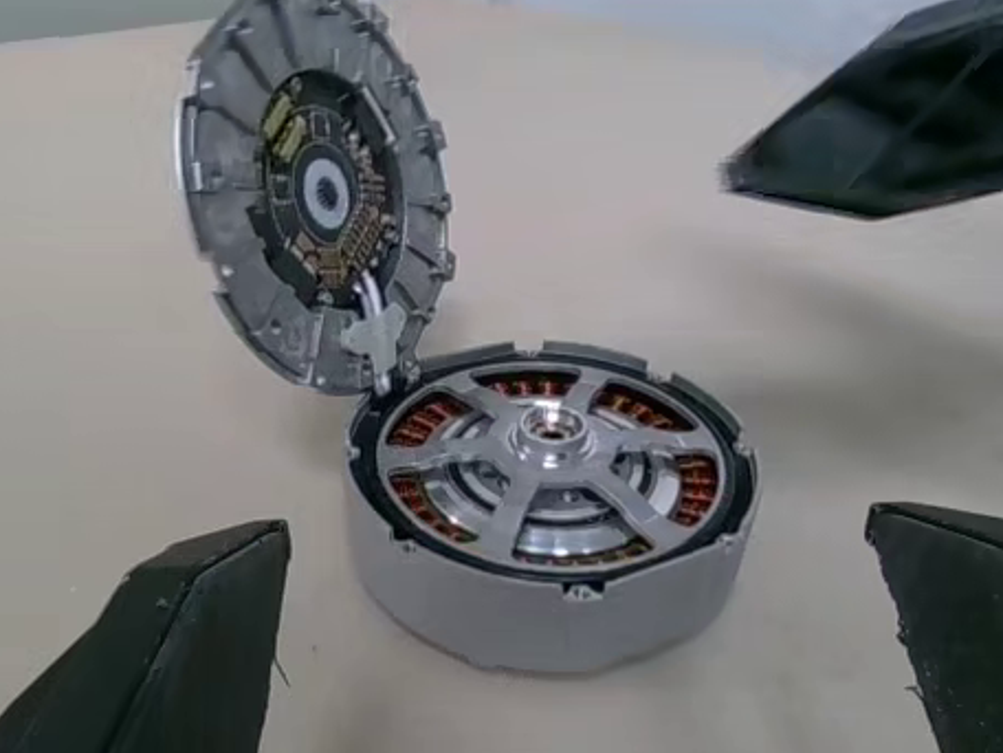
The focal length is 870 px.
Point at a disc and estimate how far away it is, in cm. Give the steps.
Position in the image: (553, 511)
Edges: (353, 507), (755, 507)
Span in the image = 755 − 353 = 402 px
Actual span ≈ 7.9 cm
Depth = focal length × actual span ÷ span in the image = 870 × 7.9 ÷ 402 = 17.1 cm
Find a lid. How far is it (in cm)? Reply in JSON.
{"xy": [309, 144], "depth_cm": 18.6}
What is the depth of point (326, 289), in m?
0.194
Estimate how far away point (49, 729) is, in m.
0.063
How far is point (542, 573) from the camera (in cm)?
15.0
